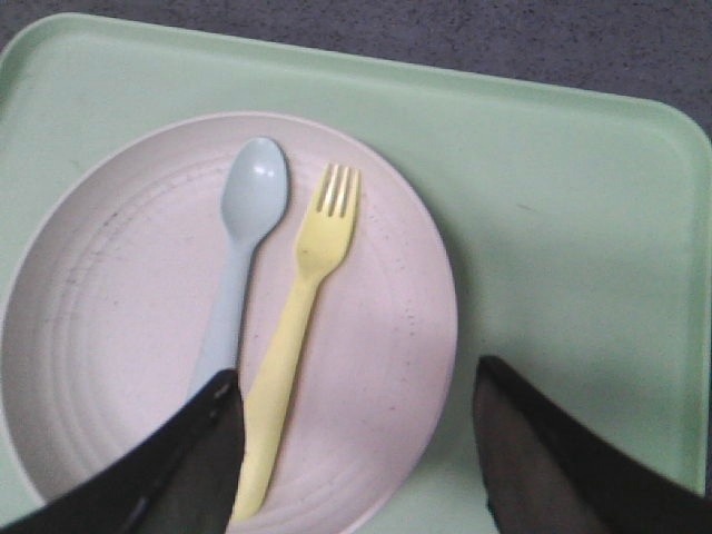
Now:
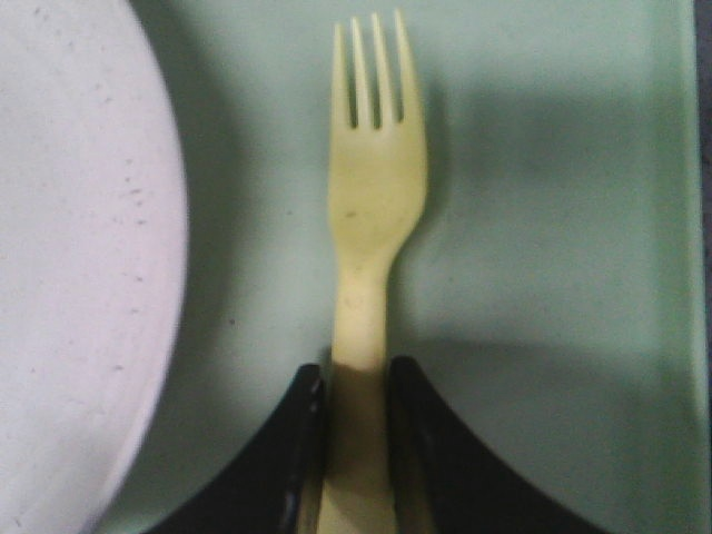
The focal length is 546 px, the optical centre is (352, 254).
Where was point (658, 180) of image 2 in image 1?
[690, 357]
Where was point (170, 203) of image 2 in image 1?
[441, 327]
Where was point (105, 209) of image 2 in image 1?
[390, 321]
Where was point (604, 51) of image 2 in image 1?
[665, 282]
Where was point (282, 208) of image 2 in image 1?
[481, 336]
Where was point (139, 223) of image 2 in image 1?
[411, 332]
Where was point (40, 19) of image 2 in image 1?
[370, 219]
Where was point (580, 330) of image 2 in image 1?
[640, 432]
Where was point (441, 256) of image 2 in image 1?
[566, 377]
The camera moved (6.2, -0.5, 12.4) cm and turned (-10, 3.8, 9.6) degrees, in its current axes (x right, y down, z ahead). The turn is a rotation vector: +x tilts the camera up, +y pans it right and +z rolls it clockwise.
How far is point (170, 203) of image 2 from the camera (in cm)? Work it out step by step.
Same point in image 1: (441, 327)
Lens distortion: small
Corrected for the turn = (441, 327) rotated by (10, -3.8, -9.6) degrees = (407, 219)
Shift in x = 407 − 170 = 237 px
Pixels from centre = 407 − 352 = 55 px
Depth = (focal length × move right − pixels from centre × move ahead) ÷ shift = (546 × 6.2 − 55 × 12.4) ÷ 237 = (3385.2 − 682) ÷ 237 = 2703.2 ÷ 237 = 11.4 cm
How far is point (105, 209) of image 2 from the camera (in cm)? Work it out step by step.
Same point in image 1: (390, 321)
Lens distortion: small
Corrected for the turn = (390, 321) rotated by (10, -3.8, -9.6) degrees = (356, 222)
Shift in x = 356 − 105 = 251 px
Pixels from centre = 356 − 352 = 4 px
Depth = (focal length × move right − pixels from centre × move ahead) ÷ shift = (546 × 6.2 − 4 × 12.4) ÷ 251 = (3385.2 − 49.6) ÷ 251 = 3335.6 ÷ 251 = 13.3 cm
